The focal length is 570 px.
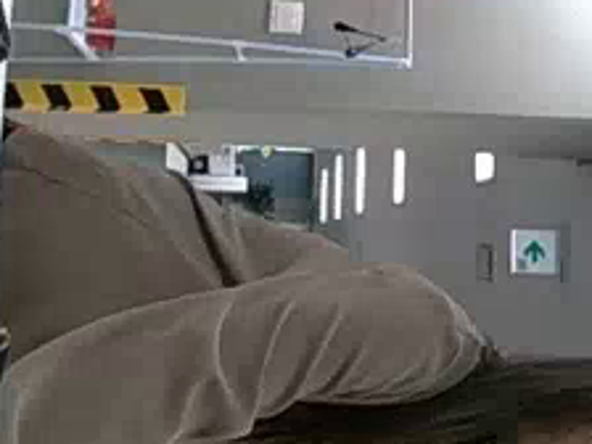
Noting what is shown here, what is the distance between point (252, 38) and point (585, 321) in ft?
6.904

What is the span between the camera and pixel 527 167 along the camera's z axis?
141.09 inches

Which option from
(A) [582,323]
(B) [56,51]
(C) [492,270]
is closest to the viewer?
(B) [56,51]

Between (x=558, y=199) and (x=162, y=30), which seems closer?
(x=162, y=30)

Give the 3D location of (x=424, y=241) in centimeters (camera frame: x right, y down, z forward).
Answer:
(120.6, 18.3, 568.0)

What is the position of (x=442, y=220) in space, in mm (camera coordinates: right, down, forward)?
(1242, -18, 5106)

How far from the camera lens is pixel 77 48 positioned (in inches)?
72.80

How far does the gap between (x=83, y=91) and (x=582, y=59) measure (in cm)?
184.0

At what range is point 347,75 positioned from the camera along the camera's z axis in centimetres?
211.0

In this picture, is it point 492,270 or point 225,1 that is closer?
point 225,1

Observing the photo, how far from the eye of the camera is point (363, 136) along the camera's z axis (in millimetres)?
2549

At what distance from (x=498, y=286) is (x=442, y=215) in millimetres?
1269

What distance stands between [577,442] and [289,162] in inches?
578.49

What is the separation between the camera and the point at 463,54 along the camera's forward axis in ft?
7.021

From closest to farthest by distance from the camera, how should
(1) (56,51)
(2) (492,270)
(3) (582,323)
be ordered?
(1) (56,51) < (3) (582,323) < (2) (492,270)

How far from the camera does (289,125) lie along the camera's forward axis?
7.728ft

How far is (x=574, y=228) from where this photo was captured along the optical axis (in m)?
3.055

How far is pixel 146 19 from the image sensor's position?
207.7 centimetres

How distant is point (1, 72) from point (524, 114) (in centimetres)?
195.7

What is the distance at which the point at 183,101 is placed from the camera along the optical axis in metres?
2.085

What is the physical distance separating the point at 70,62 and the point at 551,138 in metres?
1.966

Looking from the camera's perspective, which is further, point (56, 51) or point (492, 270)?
point (492, 270)

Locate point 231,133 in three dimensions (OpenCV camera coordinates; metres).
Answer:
(-0.296, -0.398, 2.541)
